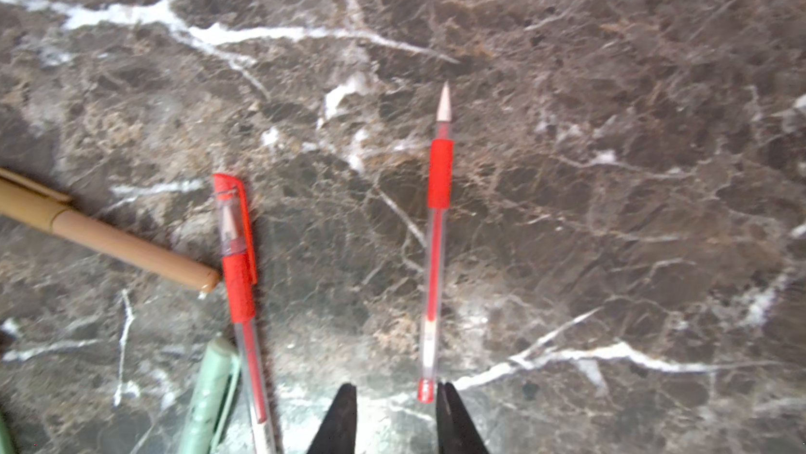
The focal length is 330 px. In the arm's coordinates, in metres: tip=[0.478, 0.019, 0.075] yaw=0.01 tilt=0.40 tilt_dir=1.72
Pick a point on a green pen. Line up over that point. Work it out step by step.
Green pen: at (218, 377)
Going straight down, the gripper lands at: (398, 289)
Offset right in the picture ≈ -0.083 m
Offset up in the picture ≈ -0.036 m
Picture right, in the arm's axes = (cos(yaw), sin(yaw)) = (cos(0.01), sin(0.01)) = (1.000, 0.010)
Picture up, in the arm's axes = (-sin(yaw), cos(yaw)) = (-0.010, 1.000)
Move = offset right × picture right + offset up × picture up = -0.083 × (1.000, 0.010) + (-0.036) × (-0.010, 1.000) = (-0.083, -0.037) m
Target = tip + move = (0.478, 0.019) + (-0.083, -0.037) = (0.395, -0.018) m
Distance to move = √((-0.083)² + (-0.037)²) = 0.091 m
Already lined up (within 0.02 m)? 0.091 ≥ 0.02, so no
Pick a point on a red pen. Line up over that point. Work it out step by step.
Red pen: at (443, 145)
Going straight down, the gripper lands at: (398, 289)
Offset right in the picture ≈ 0.021 m
Offset up in the picture ≈ 0.064 m
Picture right, in the arm's axes = (cos(yaw), sin(yaw)) = (cos(0.01), sin(0.01)) = (1.000, 0.010)
Picture up, in the arm's axes = (-sin(yaw), cos(yaw)) = (-0.010, 1.000)
Move = offset right × picture right + offset up × picture up = 0.021 × (1.000, 0.010) + 0.064 × (-0.010, 1.000) = (0.020, 0.064) m
Target = tip + move = (0.478, 0.019) + (0.020, 0.064) = (0.498, 0.083) m
Distance to move = √(0.020² + 0.064²) = 0.067 m
Already lined up (within 0.02 m)? 0.067 ≥ 0.02, so no
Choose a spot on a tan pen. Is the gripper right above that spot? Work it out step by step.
Tan pen: at (50, 216)
Going straight down, the gripper lands at: (398, 289)
Offset right in the picture ≈ -0.165 m
Offset up in the picture ≈ 0.034 m
Picture right, in the arm's axes = (cos(yaw), sin(yaw)) = (cos(0.01), sin(0.01)) = (1.000, 0.010)
Picture up, in the arm's axes = (-sin(yaw), cos(yaw)) = (-0.010, 1.000)
Move = offset right × picture right + offset up × picture up = -0.165 × (1.000, 0.010) + 0.034 × (-0.010, 1.000) = (-0.165, 0.032) m
Target = tip + move = (0.478, 0.019) + (-0.165, 0.032) = (0.313, 0.051) m
Distance to move = √((-0.165)² + 0.032²) = 0.168 m
Lined up (within 0.02 m)? 0.168 ≥ 0.02, so no
